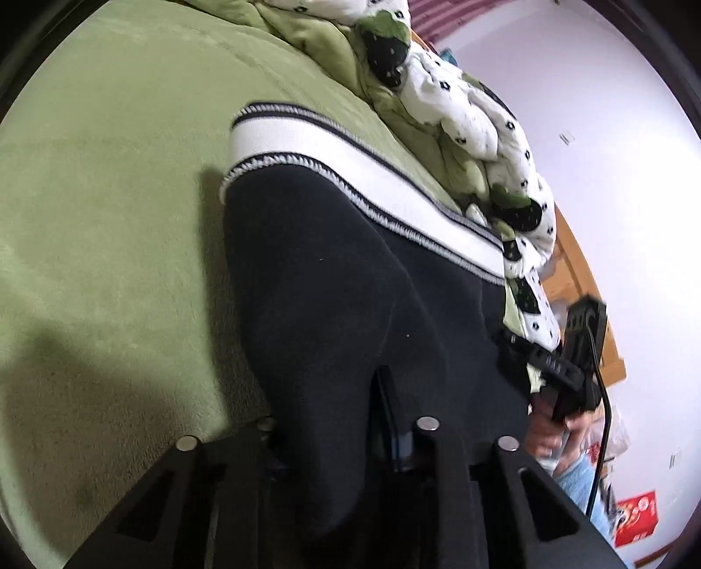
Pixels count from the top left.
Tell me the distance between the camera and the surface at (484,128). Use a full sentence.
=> From the lens, the surface at (484,128) is about 44.9cm away.
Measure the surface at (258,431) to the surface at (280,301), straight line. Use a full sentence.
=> The vector from the surface at (258,431) to the surface at (280,301) has a length of 4.7cm.
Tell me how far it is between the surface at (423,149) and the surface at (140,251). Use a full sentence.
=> The surface at (423,149) and the surface at (140,251) are 62.3cm apart.
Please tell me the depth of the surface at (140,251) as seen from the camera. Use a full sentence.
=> The z-distance from the camera to the surface at (140,251) is 8.6cm.
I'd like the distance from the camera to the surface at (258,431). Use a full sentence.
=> Along the camera's viewing axis, the surface at (258,431) is 8.1cm out.
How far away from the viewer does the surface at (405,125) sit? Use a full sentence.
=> By my estimate, the surface at (405,125) is 49.3cm from the camera.
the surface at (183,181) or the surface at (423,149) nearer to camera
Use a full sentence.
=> The surface at (183,181) and the surface at (423,149) differ in depth, and the closer of them is the surface at (183,181).
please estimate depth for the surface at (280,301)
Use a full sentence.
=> From the lens, the surface at (280,301) is about 9.5cm away.
